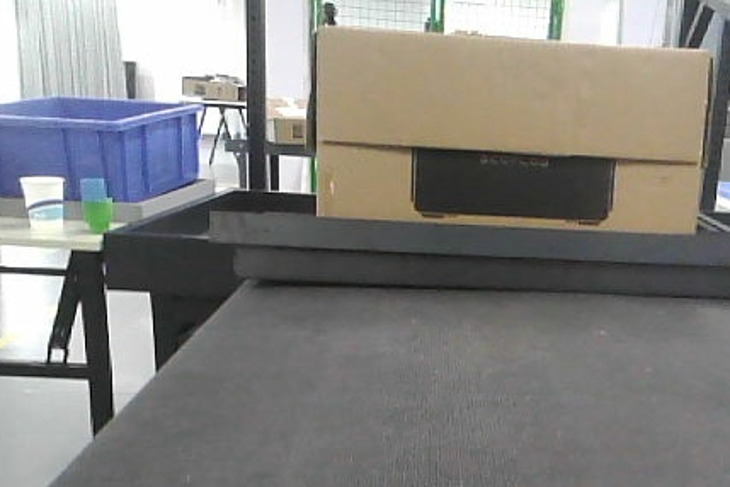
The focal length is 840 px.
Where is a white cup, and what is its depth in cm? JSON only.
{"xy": [41, 191], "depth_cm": 140.1}
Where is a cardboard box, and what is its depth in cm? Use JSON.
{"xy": [439, 128], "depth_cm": 96.6}
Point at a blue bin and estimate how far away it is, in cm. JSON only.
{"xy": [140, 145], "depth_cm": 154.9}
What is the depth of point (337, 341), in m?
0.788
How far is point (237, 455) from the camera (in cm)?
54.7
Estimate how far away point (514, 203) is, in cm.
99.5
